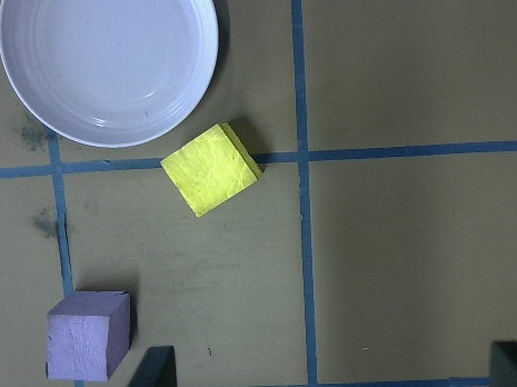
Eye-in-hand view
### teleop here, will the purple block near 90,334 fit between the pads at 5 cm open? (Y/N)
N

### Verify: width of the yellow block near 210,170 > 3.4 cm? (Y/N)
Y

